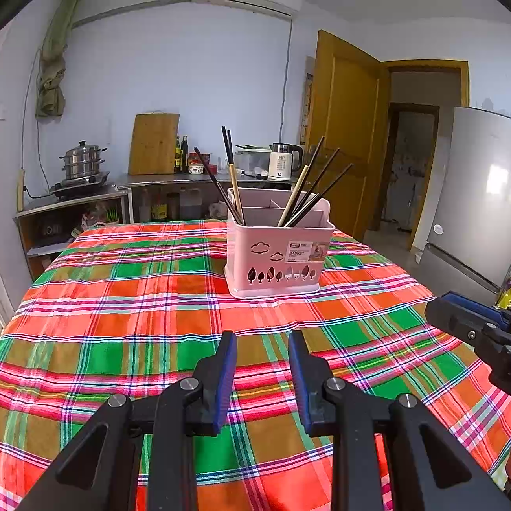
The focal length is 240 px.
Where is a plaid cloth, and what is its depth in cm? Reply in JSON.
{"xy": [133, 304], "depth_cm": 29.7}
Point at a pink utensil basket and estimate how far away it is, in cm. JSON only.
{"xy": [270, 260], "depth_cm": 33.7}
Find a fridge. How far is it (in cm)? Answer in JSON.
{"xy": [449, 263], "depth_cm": 93.0}
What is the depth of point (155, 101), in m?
1.219
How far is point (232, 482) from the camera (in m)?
0.134
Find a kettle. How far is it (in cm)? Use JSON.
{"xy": [281, 158], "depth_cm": 137.3}
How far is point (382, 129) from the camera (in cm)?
167.1
